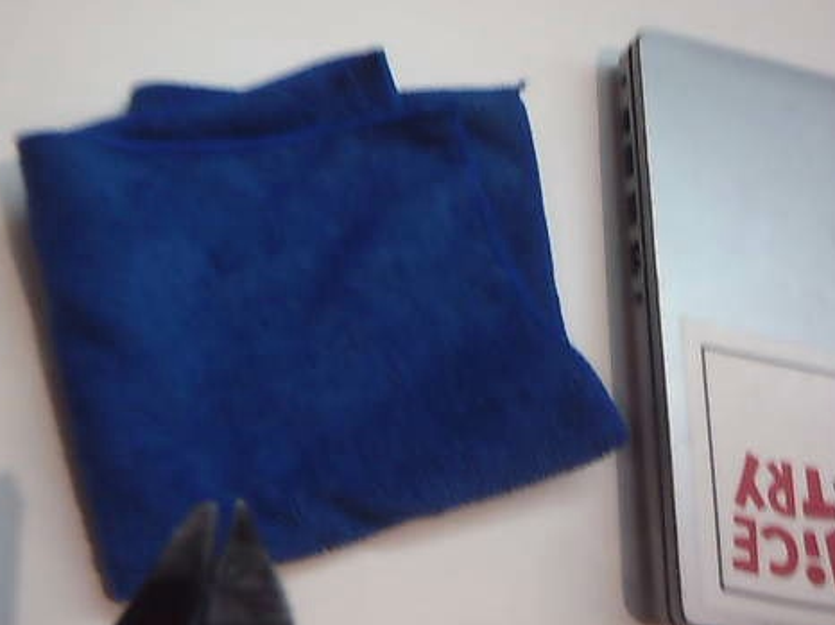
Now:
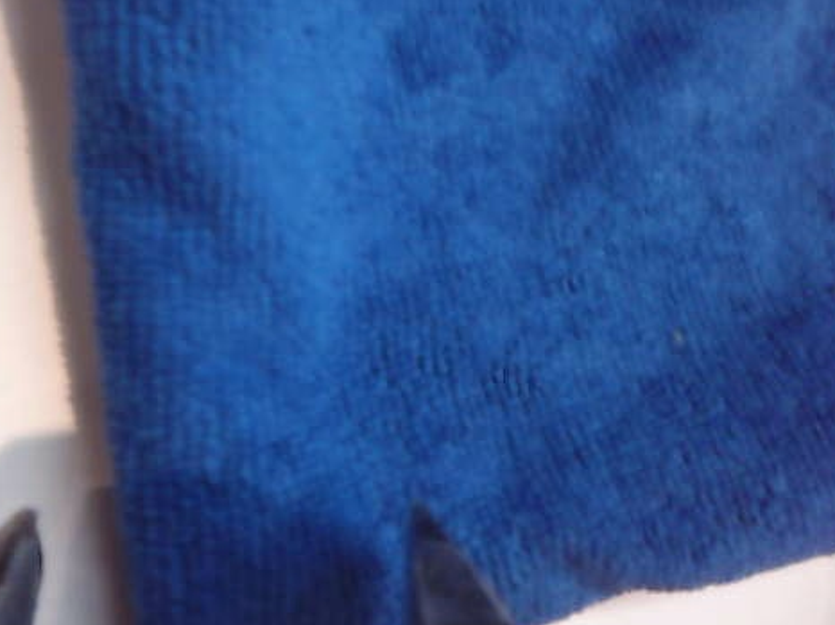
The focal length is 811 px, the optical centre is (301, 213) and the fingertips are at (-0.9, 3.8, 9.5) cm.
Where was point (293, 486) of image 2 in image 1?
[172, 471]
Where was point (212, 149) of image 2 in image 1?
[109, 315]
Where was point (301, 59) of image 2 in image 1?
[154, 269]
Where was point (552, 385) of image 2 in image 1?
[321, 412]
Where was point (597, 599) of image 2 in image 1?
[360, 525]
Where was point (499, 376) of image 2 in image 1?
[288, 410]
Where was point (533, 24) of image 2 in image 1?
[291, 232]
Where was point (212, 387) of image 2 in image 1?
[123, 425]
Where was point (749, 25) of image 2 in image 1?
[416, 209]
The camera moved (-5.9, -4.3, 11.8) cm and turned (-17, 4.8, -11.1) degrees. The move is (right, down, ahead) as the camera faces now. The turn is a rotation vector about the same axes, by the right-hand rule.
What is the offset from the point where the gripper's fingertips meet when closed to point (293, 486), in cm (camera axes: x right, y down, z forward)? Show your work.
Match in image 1: (172, 471)
Lens distortion: small
With the camera's turn undone = (172, 471) rotated by (17, -4.8, 11.1) degrees = (85, 191)
Parallax in y = 191 - 486 = -295 px
Pixels from centre = 191 - 213 = -22 px
Depth = (focal length · move down - pixels from centre · move ahead) / parallax = (811 · (-4.3) - (-22) · 11.8) / (-295) = (-3487.3 - (-259.6)) / (-295) = -3227.7 / (-295) = 10.9 cm
Right of the camera = (x - centre x) · depth / focal length = (293 - 301) · 10.9 / 811 = -0.1 cm
Down from the camera = (y - centre y) · depth / focal length = (486 - 213) · 10.9 / 811 = 3.7 cm
Offset = (right, down, depth) - fingertips = (-0.1, 3.7, 10.9) - (-0.9, 3.8, 9.5) = (0.8, -0.1, 1.4) cm
Between the fingers? maybe
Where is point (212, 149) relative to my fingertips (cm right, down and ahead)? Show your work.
Match in image 1: (109, 315)
Lens distortion: small
With the camera's turn undone = (109, 315) rotated by (17, -4.8, 11.1) degrees = (39, 26)
Parallax in x = 39 - 212 = -173 px
Pixels from centre = 39 - 301 = -262 px
Depth = (focal length · move right - pixels from centre · move ahead) / parallax = (811 · (-5.9) - (-262) · 11.8) / (-173) = (-4784.9 - (-3091.6)) / (-173) = -1693.3 / (-173) = 9.8 cm
Right of the camera = (x - centre x) · depth / focal length = (212 - 301) · 9.8 / 811 = -1.1 cm
Down from the camera = (y - centre y) · depth / focal length = (149 - 213) · 9.8 / 811 = -0.8 cm
Offset = (right, down, depth) - fingertips = (-1.1, -0.8, 9.8) - (-0.9, 3.8, 9.5) = (-0.2, -4.6, 0.3) cm
Between the fingers? no
